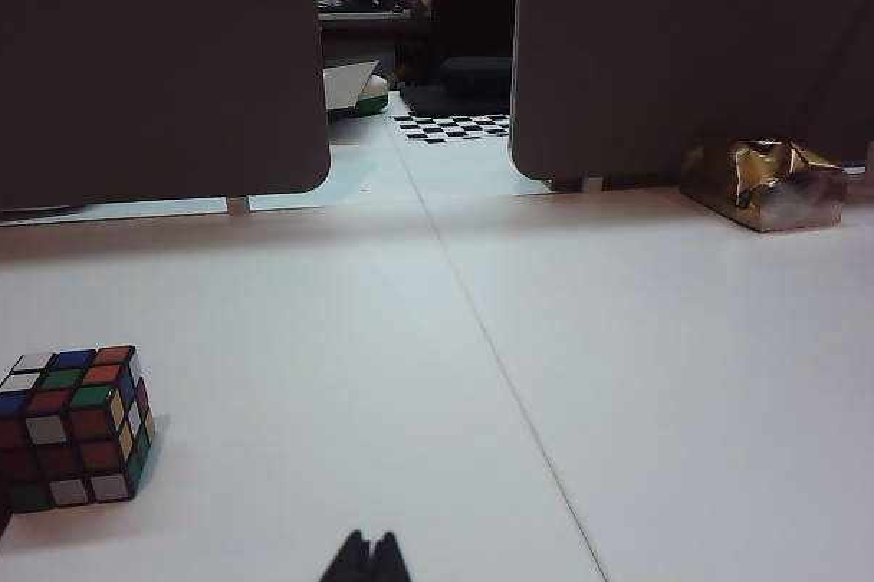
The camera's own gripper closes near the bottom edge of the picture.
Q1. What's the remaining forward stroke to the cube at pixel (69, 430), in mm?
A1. 163 millimeters

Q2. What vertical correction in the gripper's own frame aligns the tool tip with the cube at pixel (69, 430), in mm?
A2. down by 125 millimeters

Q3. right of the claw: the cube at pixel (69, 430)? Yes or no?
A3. no

